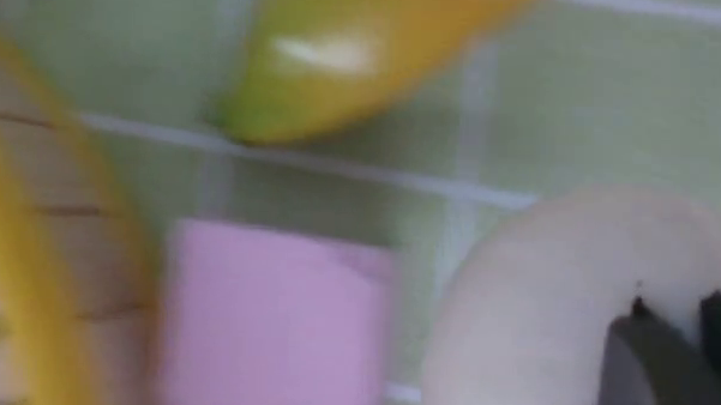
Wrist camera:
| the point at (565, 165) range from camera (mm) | 204 |
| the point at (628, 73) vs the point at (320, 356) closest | point at (320, 356) |
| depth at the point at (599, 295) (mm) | 117 |
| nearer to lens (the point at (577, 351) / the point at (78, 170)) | point at (577, 351) |
